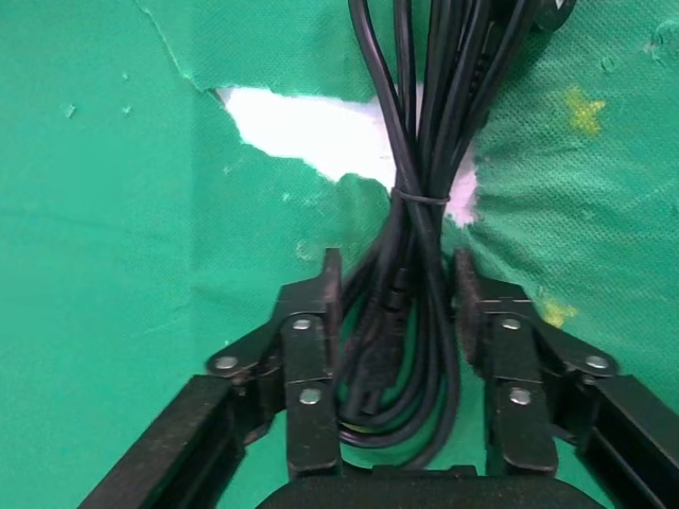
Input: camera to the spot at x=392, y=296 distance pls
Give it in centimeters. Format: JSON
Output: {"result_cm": 14.4}
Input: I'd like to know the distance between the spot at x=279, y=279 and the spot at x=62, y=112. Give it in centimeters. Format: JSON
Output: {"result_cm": 10.0}
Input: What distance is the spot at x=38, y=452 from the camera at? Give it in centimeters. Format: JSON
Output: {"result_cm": 20.8}
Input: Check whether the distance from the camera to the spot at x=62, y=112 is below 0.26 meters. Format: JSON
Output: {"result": true}
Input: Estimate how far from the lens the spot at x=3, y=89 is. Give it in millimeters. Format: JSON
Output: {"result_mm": 178}
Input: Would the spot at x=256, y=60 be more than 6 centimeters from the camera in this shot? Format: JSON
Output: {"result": true}
